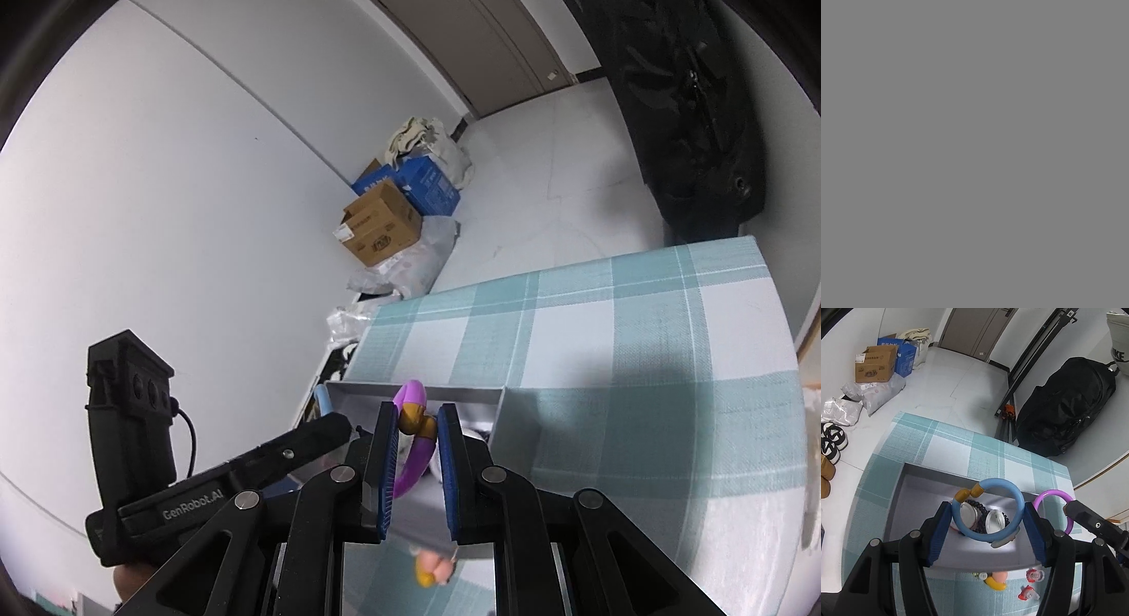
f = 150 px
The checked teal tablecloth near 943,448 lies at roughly 245 millimeters from the camera.
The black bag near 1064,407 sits 353 millimeters from the camera.
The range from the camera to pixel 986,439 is 296 millimeters.
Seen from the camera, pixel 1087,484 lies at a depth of 384 millimeters.
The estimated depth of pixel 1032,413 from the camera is 497 millimeters.
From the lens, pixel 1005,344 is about 1628 millimeters away.
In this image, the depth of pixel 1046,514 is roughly 244 millimeters.
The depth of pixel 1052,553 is 57 millimeters.
